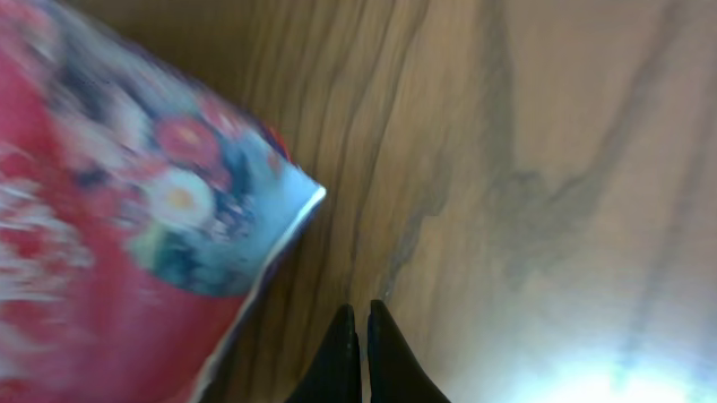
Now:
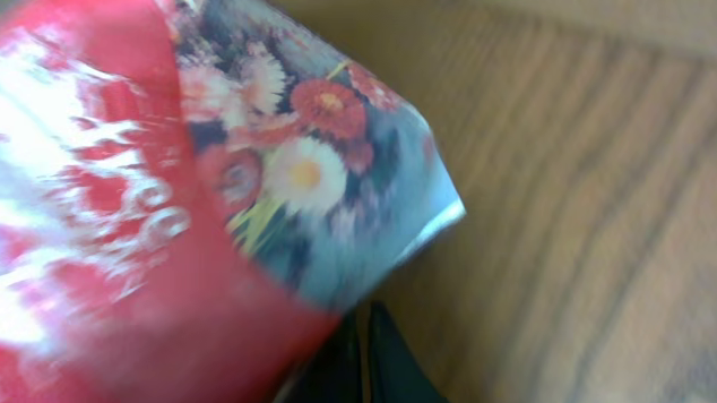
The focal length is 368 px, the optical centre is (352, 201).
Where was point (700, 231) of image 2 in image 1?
[414, 103]
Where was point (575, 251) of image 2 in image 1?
[337, 143]
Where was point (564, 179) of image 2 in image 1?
[321, 90]
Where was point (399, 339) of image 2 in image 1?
on the gripper
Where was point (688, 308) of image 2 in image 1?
[413, 160]
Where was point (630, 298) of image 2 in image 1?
[378, 165]
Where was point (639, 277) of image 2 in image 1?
[381, 149]
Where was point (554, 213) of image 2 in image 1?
[318, 119]
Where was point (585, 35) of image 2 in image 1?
out of view
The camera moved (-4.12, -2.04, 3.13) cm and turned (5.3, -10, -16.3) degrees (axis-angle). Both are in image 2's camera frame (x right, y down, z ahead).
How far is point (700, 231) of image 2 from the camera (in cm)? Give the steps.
In image 1: (414, 103)
Lens distortion: small
Without the rotation = (414, 103) rotated by (-5.3, 10, 16.3) degrees = (502, 165)
Disparity in x = 502 − 700 = -198 px
Pixels from centre = 502 − 352 = 150 px
Depth = (focal length × move right − pixels from centre × move ahead) / disparity = (368 × (-4.12) − 150 × 3.13) / (-198) = (-1516.16 − 469.5) / (-198) = -1985.66 / (-198) = 10.0 cm
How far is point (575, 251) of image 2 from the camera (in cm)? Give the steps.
In image 1: (337, 143)
Lens distortion: small
Without the rotation = (337, 143) rotated by (-5.3, 10, 16.3) degrees = (413, 184)
Disparity in x = 413 − 575 = -162 px
Pixels from centre = 413 − 352 = 61 px
Depth = (focal length × move right − pixels from centre × move ahead) / disparity = (368 × (-4.12) − 61 × 3.13) / (-162) = (-1516.16 − 190.93) / (-162) = -1707.09 / (-162) = 10.5 cm
